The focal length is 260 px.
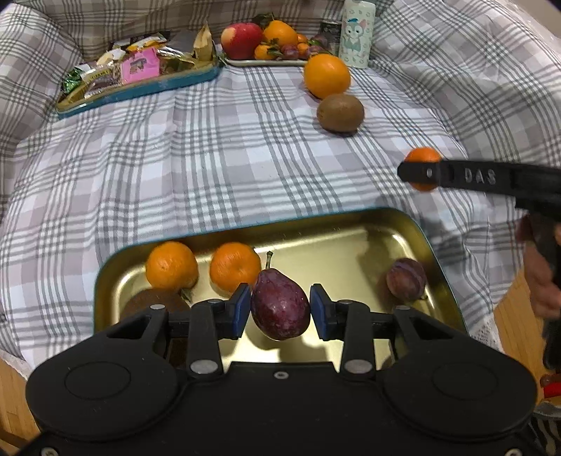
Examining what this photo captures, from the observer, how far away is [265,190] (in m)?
0.258

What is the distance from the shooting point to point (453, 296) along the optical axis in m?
0.203

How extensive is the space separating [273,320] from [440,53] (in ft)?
1.660

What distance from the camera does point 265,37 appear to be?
15.66 inches

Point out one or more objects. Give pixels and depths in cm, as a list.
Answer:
- gold tray (336, 224): 25.3 cm
- mint bottle (357, 33): 39.0 cm
- kiwi (340, 113): 28.6 cm
- dark purple plum (279, 309): 13.3 cm

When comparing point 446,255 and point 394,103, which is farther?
point 394,103

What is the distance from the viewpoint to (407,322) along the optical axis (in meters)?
0.082

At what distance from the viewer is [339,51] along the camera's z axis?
1.457 ft

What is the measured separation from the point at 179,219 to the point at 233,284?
0.084m

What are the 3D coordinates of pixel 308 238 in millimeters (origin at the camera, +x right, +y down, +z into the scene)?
(25, 9, 254)

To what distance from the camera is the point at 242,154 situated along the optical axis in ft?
0.926

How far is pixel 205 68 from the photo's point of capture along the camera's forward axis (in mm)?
346

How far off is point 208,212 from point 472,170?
0.214m

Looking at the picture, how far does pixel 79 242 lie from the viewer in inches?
8.14

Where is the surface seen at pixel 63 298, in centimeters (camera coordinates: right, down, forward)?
(-21.8, 6.8, 18.4)

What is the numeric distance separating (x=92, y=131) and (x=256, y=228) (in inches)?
11.91

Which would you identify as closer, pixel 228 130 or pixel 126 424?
pixel 126 424

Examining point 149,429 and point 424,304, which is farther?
point 424,304
